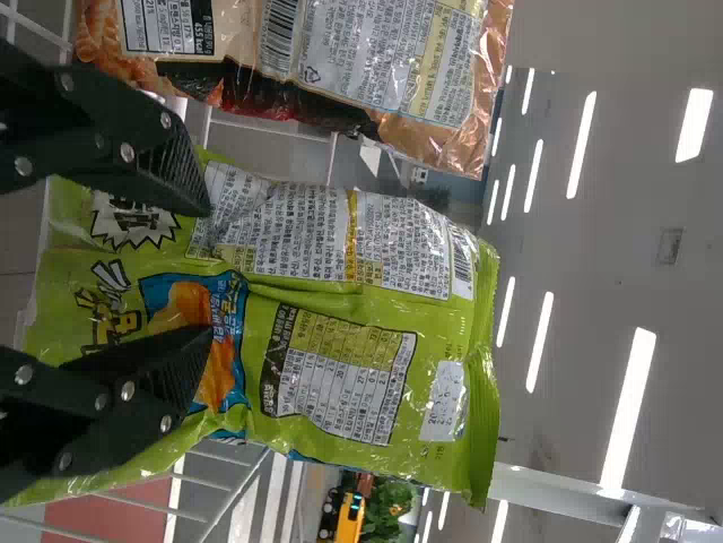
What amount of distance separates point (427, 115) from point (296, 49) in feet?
0.23

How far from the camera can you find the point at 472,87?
0.22m

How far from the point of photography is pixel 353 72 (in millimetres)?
211

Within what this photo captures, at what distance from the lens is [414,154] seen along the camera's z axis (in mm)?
231

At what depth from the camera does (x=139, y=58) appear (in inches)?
7.36

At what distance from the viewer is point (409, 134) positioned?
22.7 centimetres

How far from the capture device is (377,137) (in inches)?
9.14

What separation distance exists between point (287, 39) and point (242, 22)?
0.85 inches

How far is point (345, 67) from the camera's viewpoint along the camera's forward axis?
0.21m

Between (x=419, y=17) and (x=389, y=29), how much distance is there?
0.01 metres

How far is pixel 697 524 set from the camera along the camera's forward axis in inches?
8.74

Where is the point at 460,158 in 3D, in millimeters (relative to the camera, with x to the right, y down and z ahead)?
(49, -58, 233)

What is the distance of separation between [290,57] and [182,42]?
4.8cm

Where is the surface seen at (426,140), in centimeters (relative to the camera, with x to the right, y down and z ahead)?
(3.1, -6.5, 22.7)

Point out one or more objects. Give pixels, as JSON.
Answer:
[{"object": "green bag", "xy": [340, 255]}]
